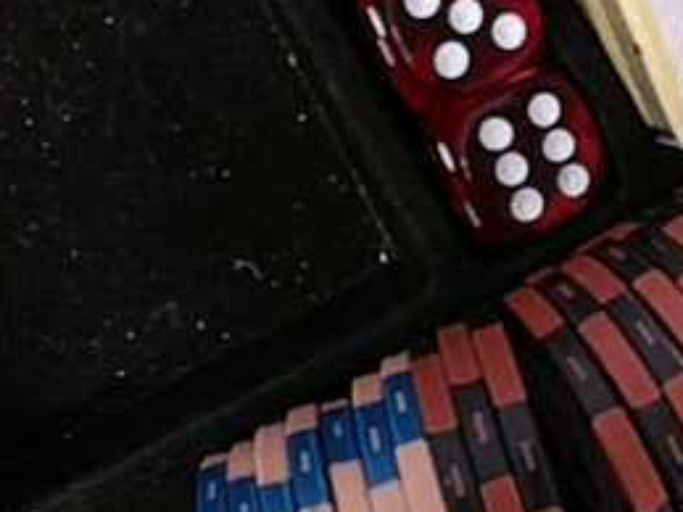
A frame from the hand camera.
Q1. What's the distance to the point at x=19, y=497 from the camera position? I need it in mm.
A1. Approximately 102 millimetres.

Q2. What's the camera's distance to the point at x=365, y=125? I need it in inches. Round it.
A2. Approximately 4 inches.

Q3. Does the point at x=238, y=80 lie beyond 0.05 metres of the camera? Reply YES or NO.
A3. YES.

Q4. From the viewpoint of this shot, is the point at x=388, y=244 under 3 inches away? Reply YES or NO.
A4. NO.

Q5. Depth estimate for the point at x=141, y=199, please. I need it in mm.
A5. Approximately 102 millimetres.

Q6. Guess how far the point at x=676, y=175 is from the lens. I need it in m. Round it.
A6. Approximately 0.09 metres.

